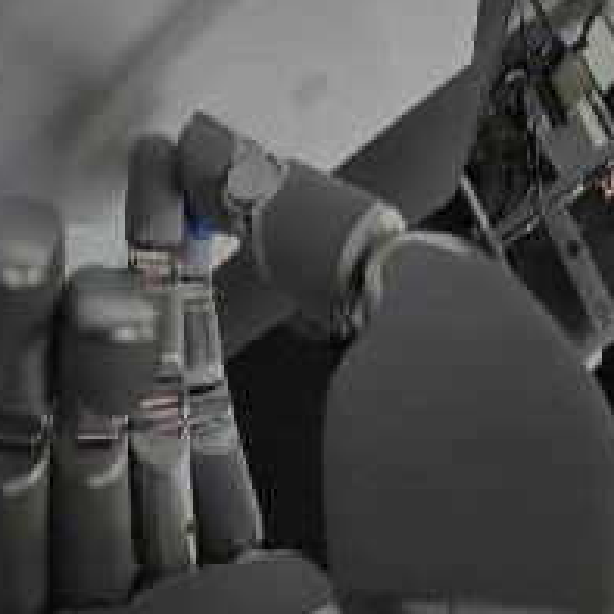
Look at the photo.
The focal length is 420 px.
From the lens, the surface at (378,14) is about 13.1 centimeters away.
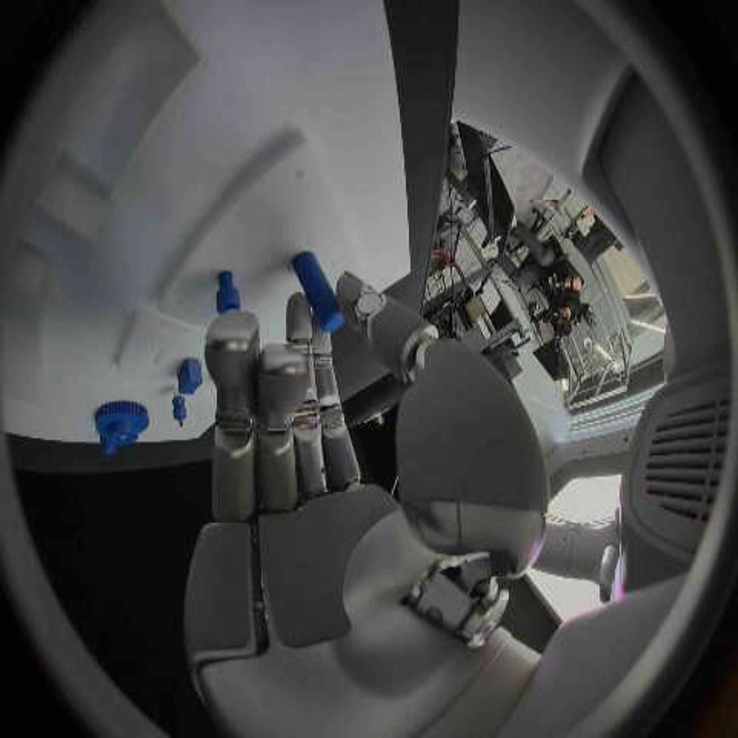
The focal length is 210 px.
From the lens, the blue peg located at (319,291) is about 11.1 centimeters away.
